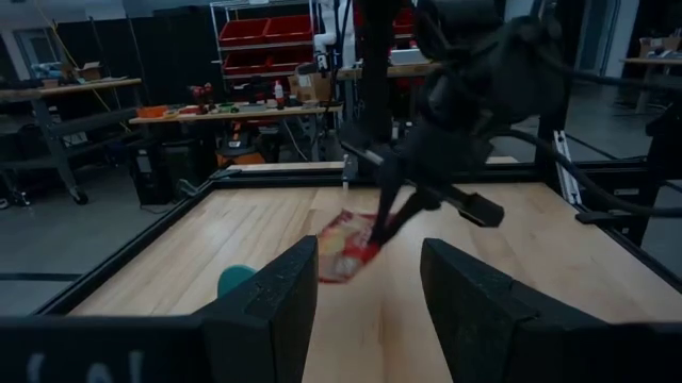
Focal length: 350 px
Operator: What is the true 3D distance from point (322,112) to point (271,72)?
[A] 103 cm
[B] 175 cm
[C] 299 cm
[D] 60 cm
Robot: A
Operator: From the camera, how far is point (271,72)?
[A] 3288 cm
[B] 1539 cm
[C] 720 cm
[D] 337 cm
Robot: D
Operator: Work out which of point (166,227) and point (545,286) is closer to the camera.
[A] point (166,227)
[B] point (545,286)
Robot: B
